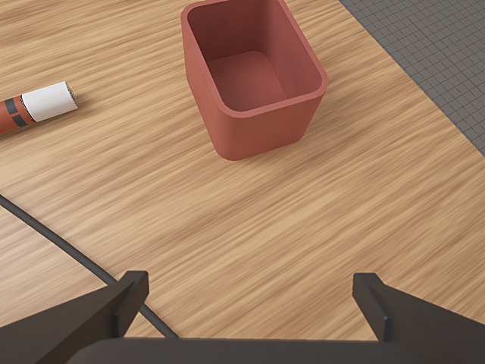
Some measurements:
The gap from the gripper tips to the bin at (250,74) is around 20.3 cm.
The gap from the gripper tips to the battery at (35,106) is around 20.7 cm.
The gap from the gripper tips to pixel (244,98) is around 18.0 cm.
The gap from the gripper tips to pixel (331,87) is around 21.5 cm.
